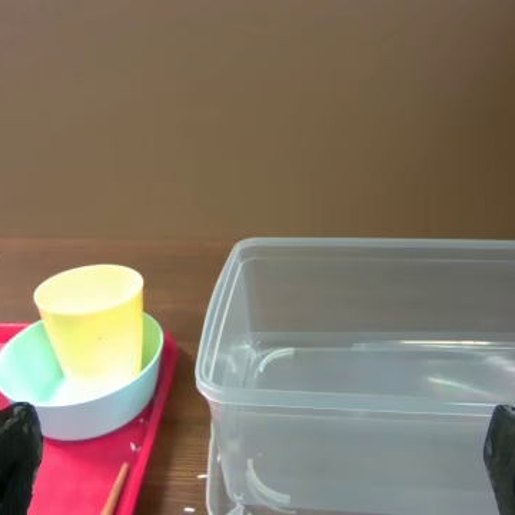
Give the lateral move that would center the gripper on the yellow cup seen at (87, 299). 13 centimeters to the left
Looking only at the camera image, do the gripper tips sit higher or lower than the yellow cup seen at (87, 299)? lower
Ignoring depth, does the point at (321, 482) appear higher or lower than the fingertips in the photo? lower
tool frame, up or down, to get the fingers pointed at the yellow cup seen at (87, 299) down
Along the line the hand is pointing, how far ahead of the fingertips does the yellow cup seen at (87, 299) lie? 22 centimeters
